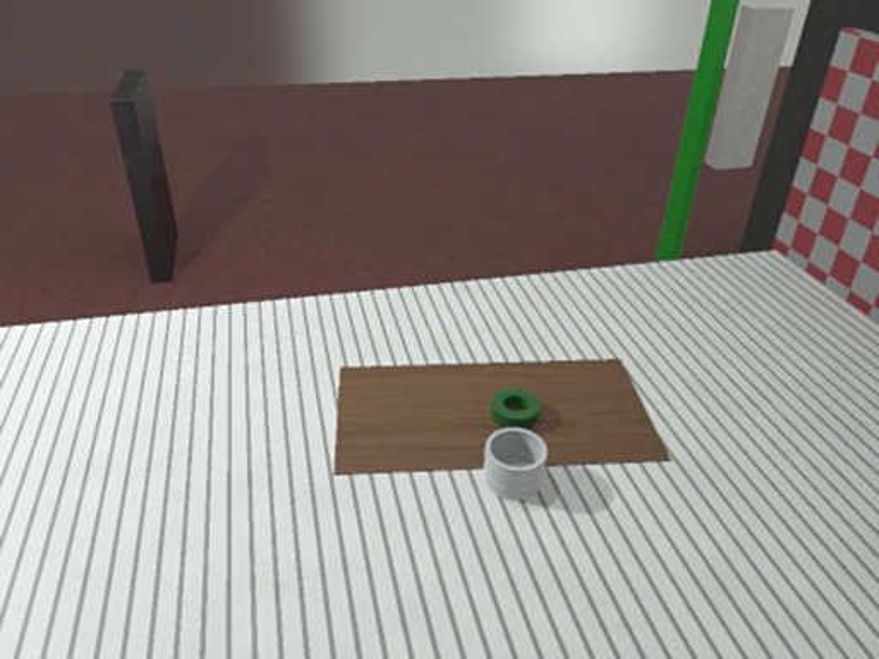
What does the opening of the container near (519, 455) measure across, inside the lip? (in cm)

5.8

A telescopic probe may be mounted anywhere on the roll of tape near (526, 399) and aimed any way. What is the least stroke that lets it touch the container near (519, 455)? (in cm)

4.9

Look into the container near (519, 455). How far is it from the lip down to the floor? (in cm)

4.1

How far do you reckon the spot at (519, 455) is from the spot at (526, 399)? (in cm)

9.6

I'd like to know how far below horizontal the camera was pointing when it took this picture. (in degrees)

33

